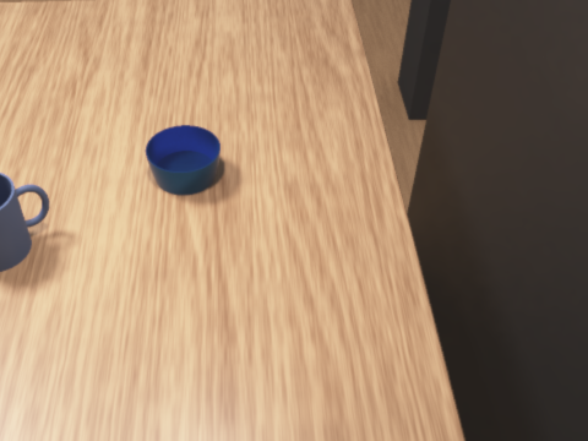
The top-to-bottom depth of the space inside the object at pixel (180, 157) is 4.1 cm.
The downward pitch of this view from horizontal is 45 deg.
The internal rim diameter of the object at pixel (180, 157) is 10.1 cm.
